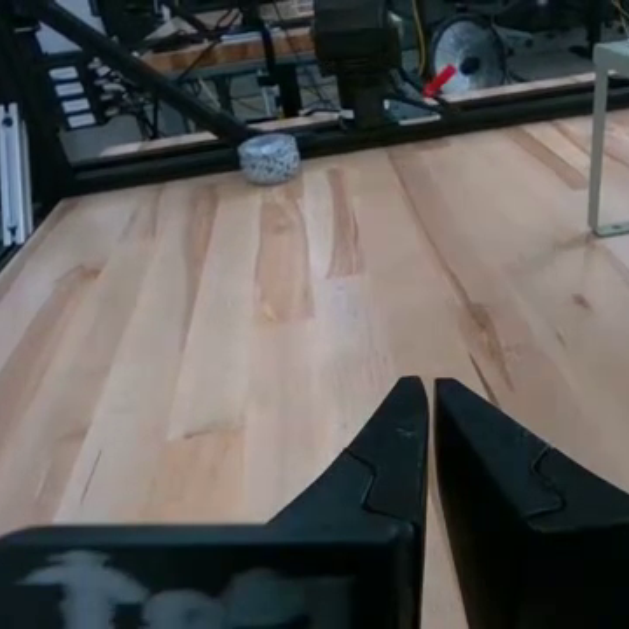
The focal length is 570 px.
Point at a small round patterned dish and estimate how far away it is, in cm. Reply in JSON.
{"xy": [269, 159], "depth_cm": 58.9}
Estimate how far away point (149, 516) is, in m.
0.264
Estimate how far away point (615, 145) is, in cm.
58.3
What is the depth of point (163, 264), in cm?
47.4
